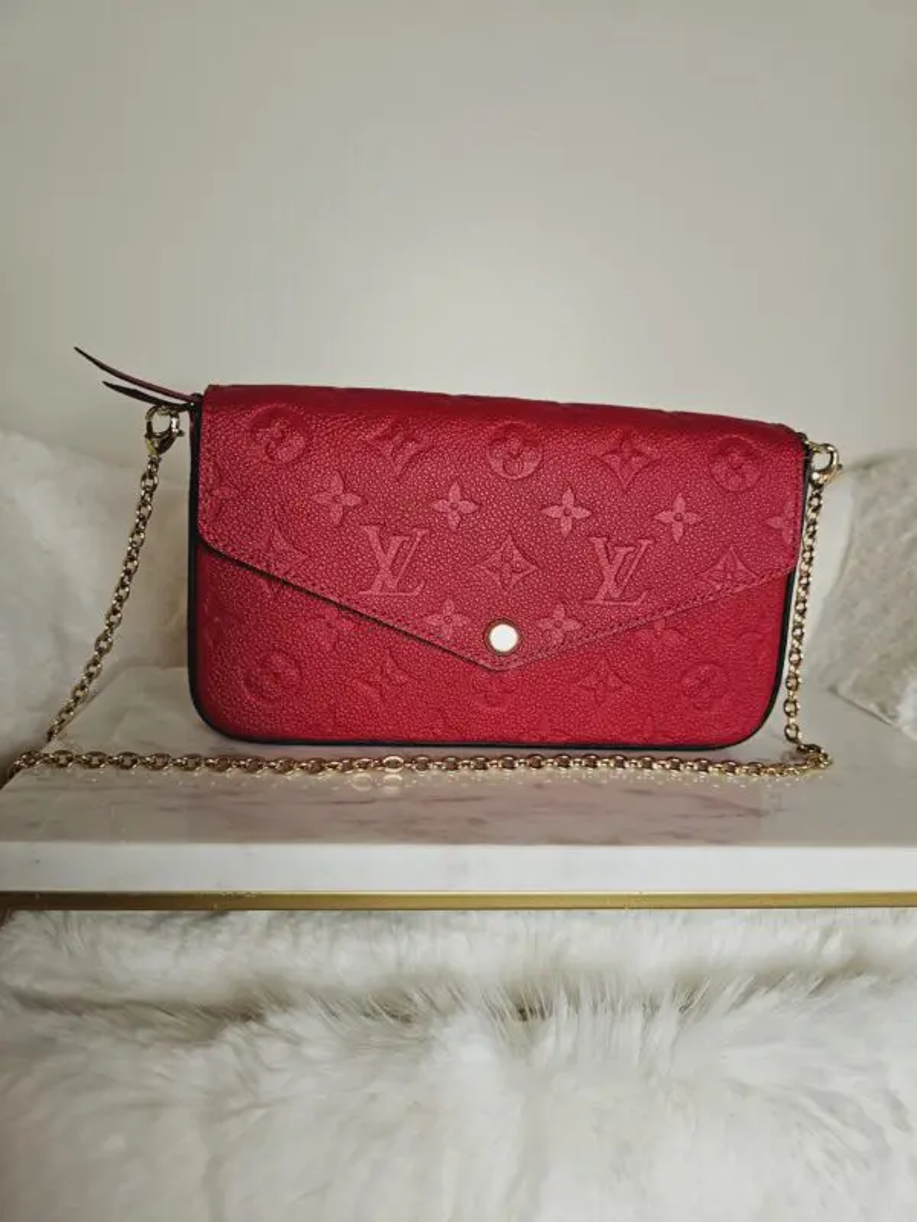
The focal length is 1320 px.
Judging from the image, the envelope flap at (497,510) is about 21 cm long.
The longest visible dimension of the red handbag at (491,572) is 23 cm.
The red handbag at (491,572) appears at a camera distance of 45 cm.
